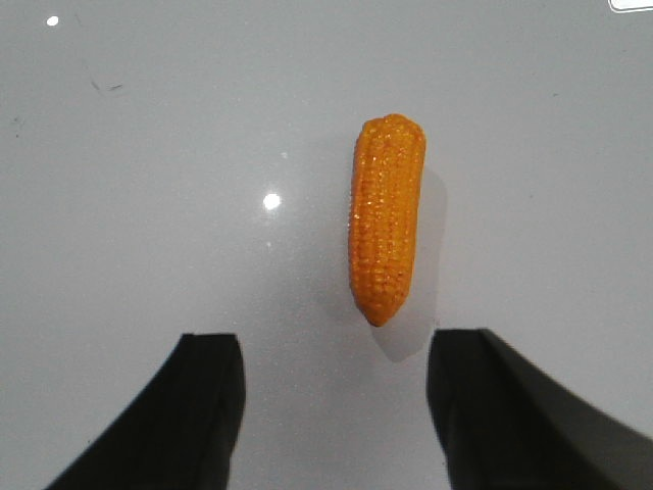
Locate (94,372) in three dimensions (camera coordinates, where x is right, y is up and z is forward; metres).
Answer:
(-0.148, -0.090, 0.328)

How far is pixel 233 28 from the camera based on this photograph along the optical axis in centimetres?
44.0

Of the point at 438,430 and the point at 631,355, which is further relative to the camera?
the point at 631,355

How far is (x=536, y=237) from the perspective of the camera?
1.041ft

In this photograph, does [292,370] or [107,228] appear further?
[107,228]

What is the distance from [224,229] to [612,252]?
0.821 feet

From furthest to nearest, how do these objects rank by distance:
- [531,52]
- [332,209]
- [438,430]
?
[531,52], [332,209], [438,430]

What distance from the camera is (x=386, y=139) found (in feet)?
1.033

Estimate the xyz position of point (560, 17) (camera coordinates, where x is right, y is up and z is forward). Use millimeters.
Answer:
(181, 164, 386)

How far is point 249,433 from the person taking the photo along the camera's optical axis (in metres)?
0.297

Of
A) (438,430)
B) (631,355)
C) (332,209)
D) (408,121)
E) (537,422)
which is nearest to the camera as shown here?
(537,422)

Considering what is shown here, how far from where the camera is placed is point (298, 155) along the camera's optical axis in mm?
374

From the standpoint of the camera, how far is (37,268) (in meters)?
0.367

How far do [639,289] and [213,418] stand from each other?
11.42 inches

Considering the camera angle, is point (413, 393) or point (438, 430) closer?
point (438, 430)

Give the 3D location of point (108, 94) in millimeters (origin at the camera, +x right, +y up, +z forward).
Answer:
(-183, 118, 432)

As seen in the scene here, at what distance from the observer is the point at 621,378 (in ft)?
0.907

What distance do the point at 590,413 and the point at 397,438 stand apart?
0.729ft

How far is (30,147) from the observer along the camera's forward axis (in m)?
0.420

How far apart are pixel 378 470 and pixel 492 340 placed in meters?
0.207

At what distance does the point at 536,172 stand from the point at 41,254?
13.96 inches

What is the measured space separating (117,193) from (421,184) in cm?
22.8

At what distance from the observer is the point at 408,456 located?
0.278 m
